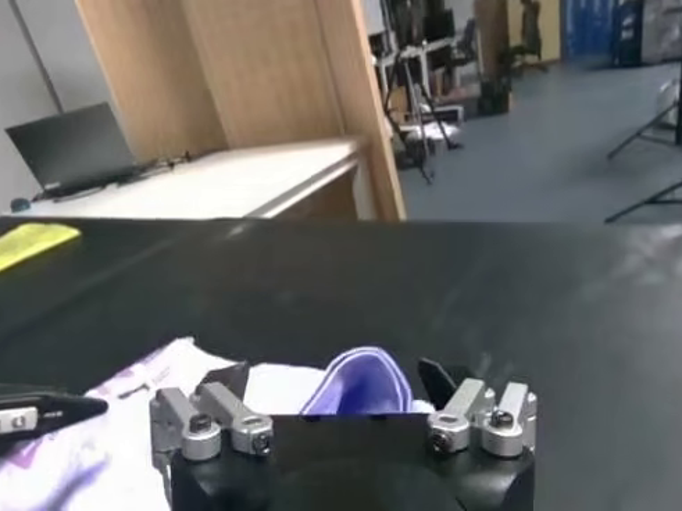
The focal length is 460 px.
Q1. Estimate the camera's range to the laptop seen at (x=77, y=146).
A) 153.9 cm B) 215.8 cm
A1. A

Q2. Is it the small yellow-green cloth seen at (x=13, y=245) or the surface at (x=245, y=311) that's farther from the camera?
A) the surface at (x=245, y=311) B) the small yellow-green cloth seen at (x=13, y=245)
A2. B

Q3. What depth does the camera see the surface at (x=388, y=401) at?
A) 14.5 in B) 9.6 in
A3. B

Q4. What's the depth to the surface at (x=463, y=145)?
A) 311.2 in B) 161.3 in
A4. B

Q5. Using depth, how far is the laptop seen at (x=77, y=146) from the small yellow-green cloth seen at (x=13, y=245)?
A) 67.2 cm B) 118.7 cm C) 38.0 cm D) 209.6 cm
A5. A

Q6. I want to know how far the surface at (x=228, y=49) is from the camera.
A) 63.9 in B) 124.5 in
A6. A

